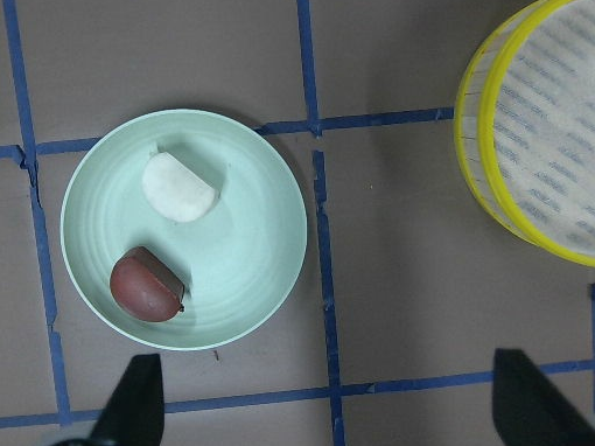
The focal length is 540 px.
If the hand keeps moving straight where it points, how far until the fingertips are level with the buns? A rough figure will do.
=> 0.27 m
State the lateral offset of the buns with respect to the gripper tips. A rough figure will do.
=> Left 0.12 m
